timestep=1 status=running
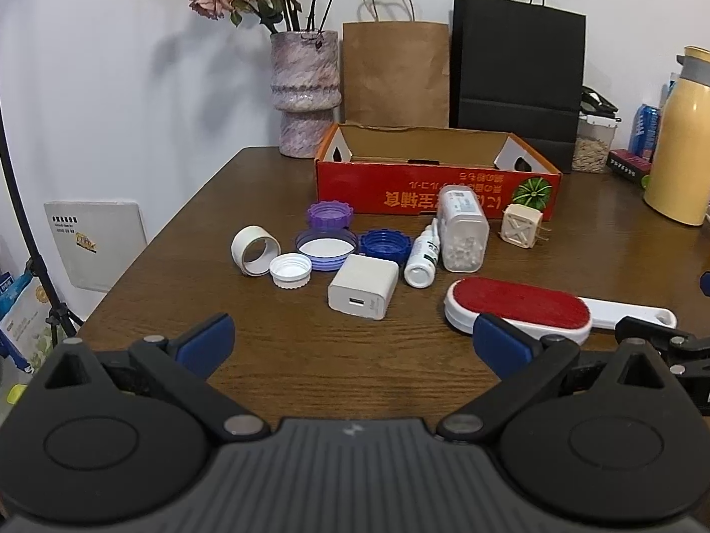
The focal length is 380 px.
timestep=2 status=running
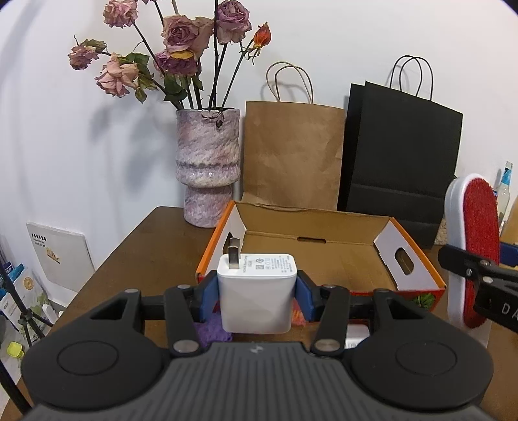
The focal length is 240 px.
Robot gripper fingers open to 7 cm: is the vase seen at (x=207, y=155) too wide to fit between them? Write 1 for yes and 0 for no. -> 1
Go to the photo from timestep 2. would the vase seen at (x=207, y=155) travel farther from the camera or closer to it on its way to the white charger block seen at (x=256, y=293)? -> closer
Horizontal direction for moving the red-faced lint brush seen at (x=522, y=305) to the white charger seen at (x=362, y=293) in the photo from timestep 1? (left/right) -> left
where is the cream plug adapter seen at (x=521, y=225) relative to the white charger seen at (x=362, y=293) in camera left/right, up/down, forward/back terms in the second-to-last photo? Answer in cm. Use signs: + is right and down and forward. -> [+18.8, -5.5, +10.3]
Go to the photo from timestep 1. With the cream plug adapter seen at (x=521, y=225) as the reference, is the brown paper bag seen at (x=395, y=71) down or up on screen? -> up
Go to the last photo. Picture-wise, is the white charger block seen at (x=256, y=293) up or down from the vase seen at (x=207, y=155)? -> down
